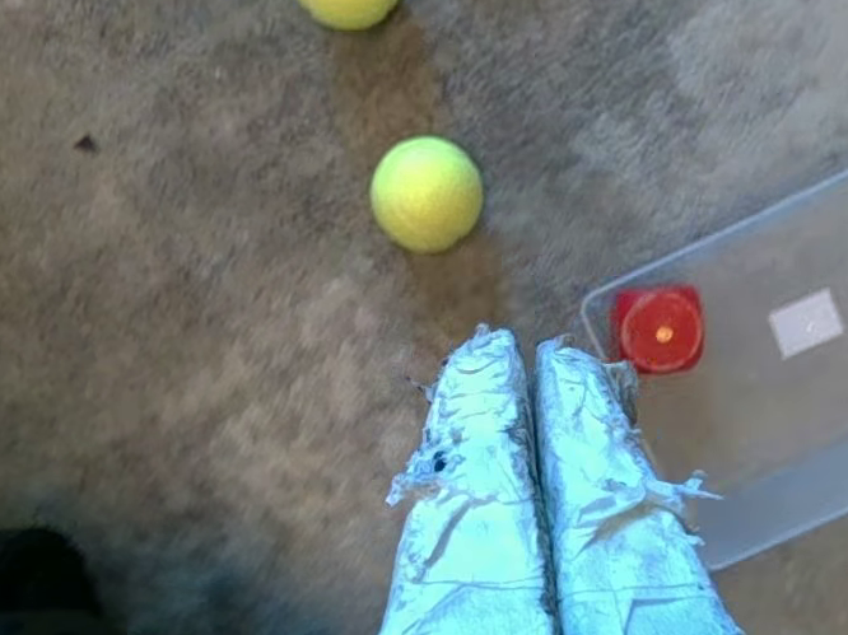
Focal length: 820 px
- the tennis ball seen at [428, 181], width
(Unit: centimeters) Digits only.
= 6.4
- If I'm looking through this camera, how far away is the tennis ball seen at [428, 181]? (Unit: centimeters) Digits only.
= 46.3
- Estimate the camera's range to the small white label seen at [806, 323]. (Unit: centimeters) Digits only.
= 52.2
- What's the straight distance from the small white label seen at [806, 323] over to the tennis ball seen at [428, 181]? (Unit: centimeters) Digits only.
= 25.7
